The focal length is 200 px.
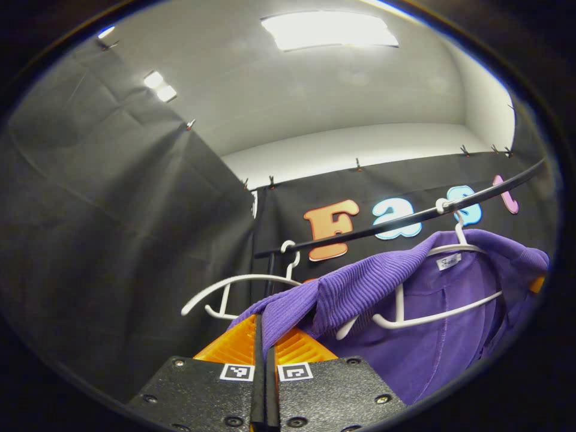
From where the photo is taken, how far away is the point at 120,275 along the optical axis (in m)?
0.35

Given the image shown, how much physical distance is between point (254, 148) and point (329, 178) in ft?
5.12

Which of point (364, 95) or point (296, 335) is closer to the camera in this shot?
point (296, 335)

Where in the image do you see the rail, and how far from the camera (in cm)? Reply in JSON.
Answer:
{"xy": [400, 221], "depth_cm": 28.2}

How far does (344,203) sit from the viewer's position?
0.94 m

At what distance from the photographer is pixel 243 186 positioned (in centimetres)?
117.9

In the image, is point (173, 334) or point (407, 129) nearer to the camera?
point (173, 334)

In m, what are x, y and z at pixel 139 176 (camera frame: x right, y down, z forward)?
(-0.496, -0.156, 0.493)

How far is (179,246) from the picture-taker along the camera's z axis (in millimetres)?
605

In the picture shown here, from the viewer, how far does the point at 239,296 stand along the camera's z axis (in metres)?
0.82

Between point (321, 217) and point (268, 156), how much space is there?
1477mm

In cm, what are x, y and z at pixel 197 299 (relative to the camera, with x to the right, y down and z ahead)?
(-11.3, 12.2, 20.3)

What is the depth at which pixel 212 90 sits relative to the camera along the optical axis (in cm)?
145.6

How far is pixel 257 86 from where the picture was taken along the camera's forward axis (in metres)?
1.49

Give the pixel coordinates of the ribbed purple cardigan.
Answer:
[424,300]

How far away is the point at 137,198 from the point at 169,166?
0.23 m

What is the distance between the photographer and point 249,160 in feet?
7.20

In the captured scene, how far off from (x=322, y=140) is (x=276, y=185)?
1224 millimetres

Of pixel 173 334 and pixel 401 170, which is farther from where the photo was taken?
pixel 401 170
